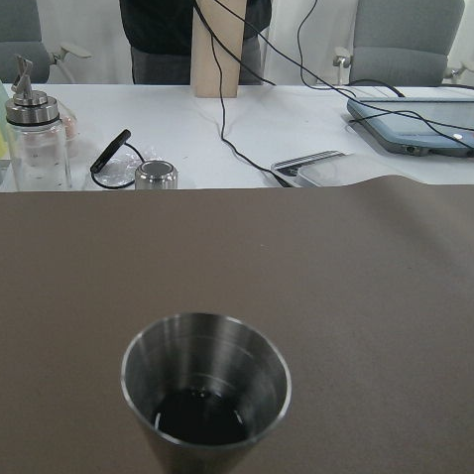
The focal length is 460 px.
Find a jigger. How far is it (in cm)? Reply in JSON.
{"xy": [206, 384], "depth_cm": 15.5}
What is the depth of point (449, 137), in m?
0.802
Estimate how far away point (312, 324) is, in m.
0.313
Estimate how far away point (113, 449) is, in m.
0.233
